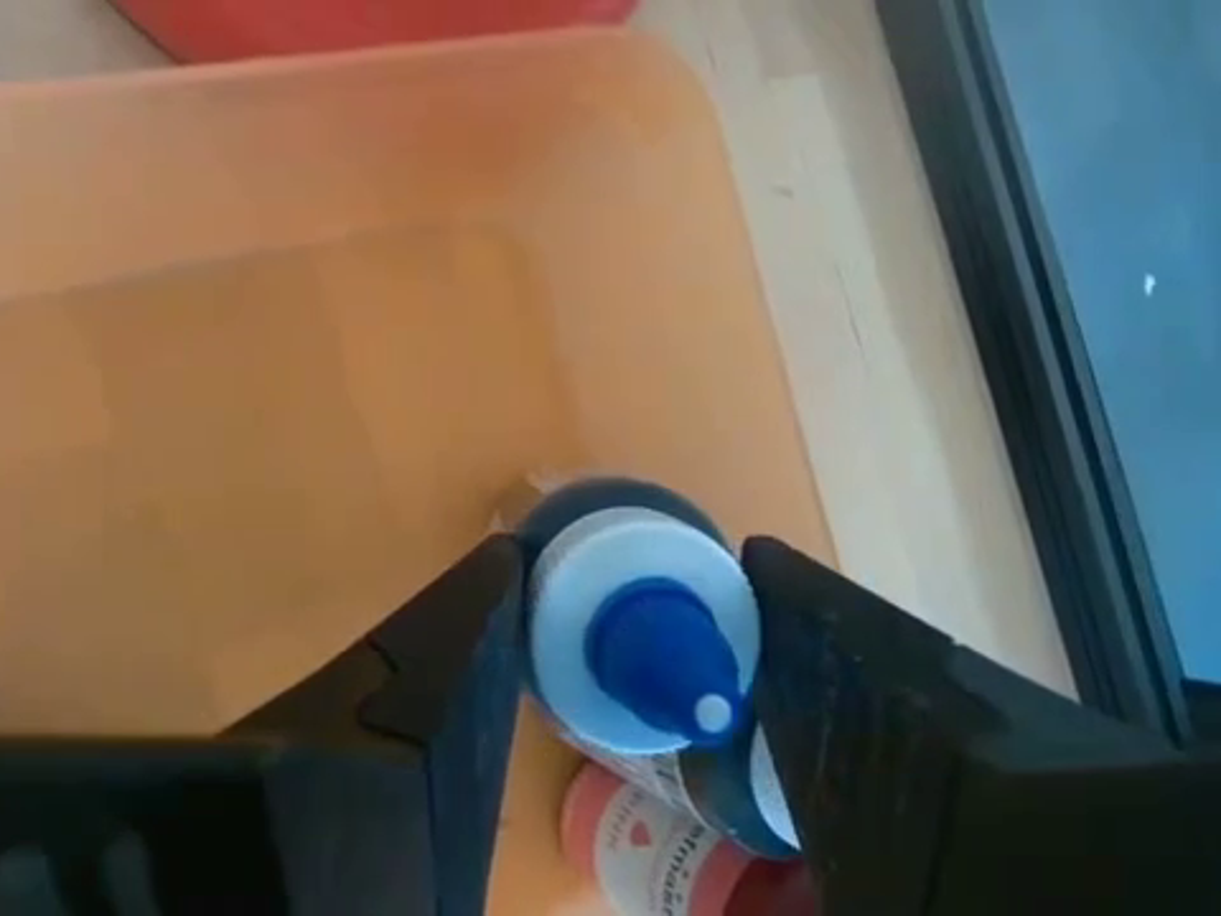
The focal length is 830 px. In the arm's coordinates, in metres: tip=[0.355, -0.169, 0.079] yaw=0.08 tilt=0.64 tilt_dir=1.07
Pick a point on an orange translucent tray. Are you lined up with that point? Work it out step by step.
Orange translucent tray: at (184, 321)
Where the gripper would land, going straight down: (630, 599)
Offset right in the picture ≈ -0.060 m
Offset up in the picture ≈ 0.057 m
Picture right, in the arm's axes = (cos(yaw), sin(yaw)) = (cos(0.08), sin(0.08)) = (0.997, 0.080)
Picture up, in the arm's axes = (-sin(yaw), cos(yaw)) = (-0.080, 0.997)
Move = offset right * picture right + offset up * picture up = -0.060 * (0.997, 0.080) + 0.057 * (-0.080, 0.997) = (-0.064, 0.052) m
Target = tip + move = (0.355, -0.169) + (-0.064, 0.052) = (0.291, -0.117) m
Length of the move = sqrt((-0.064)^2 + 0.052^2) = 0.082 m
Lined up (within 0.02 m)? 0.082 >= 0.02, so no
